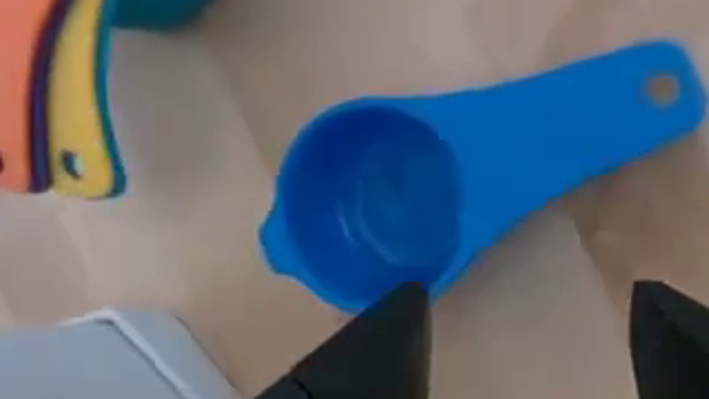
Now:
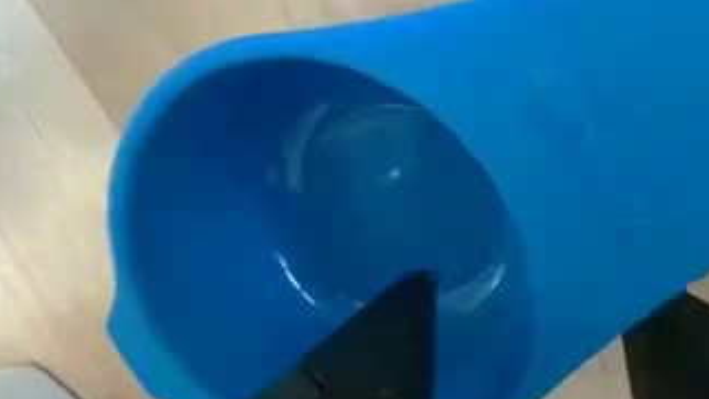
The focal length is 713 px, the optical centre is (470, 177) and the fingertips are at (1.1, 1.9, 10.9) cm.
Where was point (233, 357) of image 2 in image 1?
[323, 262]
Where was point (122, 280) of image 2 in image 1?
[278, 204]
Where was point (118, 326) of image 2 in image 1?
[267, 228]
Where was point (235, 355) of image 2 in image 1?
[324, 261]
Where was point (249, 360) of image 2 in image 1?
[330, 264]
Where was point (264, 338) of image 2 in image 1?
[339, 258]
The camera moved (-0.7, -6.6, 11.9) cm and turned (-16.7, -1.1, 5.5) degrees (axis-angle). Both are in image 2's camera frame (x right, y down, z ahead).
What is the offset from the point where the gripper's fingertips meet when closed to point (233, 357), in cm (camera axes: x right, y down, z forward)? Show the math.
In image 1: (323, 262)
Lens distortion: small
Without the rotation = (323, 262) rotated by (16.7, 1.1, -5.5) degrees = (335, 66)
Disparity in y = 66 - 357 = -291 px
Pixels from centre = 66 - 177 = -111 px
Depth = (focal length * move down - pixels from centre * move ahead) / disparity = (713 * (-6.6) - (-111) * 11.9) / (-291) = (-4705.8 - (-1320.9)) / (-291) = -3384.9 / (-291) = 11.6 cm
Right of the camera = (x - centre x) * depth / focal length = (233 - 470) * 11.6 / 713 = -3.9 cm
Down from the camera = (y - centre y) * depth / focal length = (357 - 177) * 11.6 / 713 = 2.9 cm
Offset = (right, down, depth) - fingertips = (-3.9, 2.9, 11.6) - (1.1, 1.9, 10.9) = (-5.0, 1.0, 0.7) cm
If I closed now, would that point be between the fingertips? maybe
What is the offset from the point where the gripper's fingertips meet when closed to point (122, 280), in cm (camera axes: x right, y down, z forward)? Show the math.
In image 1: (278, 204)
Lens distortion: small
Without the rotation = (278, 204) rotated by (16.7, 1.1, -5.5) degrees = (281, 11)
Disparity in y = 11 - 280 = -269 px
Pixels from centre = 11 - 177 = -166 px
Depth = (focal length * move down - pixels from centre * move ahead) / disparity = (713 * (-6.6) - (-166) * 11.9) / (-269) = (-4705.8 - (-1975.4)) / (-269) = -2730.4 / (-269) = 10.2 cm
Right of the camera = (x - centre x) * depth / focal length = (122 - 470) * 10.2 / 713 = -5.0 cm
Down from the camera = (y - centre y) * depth / focal length = (280 - 177) * 10.2 / 713 = 1.5 cm
Offset = (right, down, depth) - fingertips = (-5.0, 1.5, 10.2) - (1.1, 1.9, 10.9) = (-6.1, -0.4, -0.7) cm
If I closed now, would that point be between the fingertips? no
